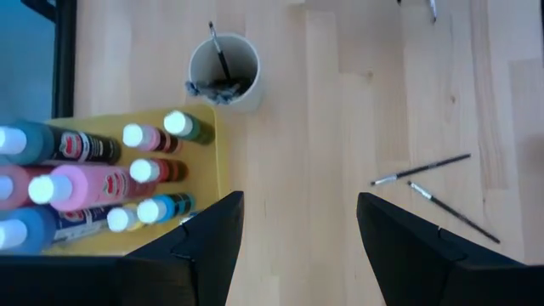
Query: What's the as-the-crow-flies distance from the pale cup at (246, 101) to the point at (370, 172)?
Result: around 0.202 m
Query: Depth to the pale cup at (246, 101), please.
Result: around 0.338 m
Query: Out of the point at (493, 165) and the point at (126, 42), which is closer in?
Result: the point at (493, 165)
Query: how far between the point at (126, 42) and the point at (300, 235)
Result: around 0.416 m
Query: Compared with the point at (223, 41), is the point at (297, 23) closer to the camera? Yes or no?
Result: no
Query: Depth to the point at (18, 77), please.
Result: around 0.456 m
Query: Less than 0.3 m between the lens and the point at (370, 172)? Yes or no?
Result: no
Query: How far does the point at (300, 235) lie from the point of view of this shot?
Result: around 0.397 m
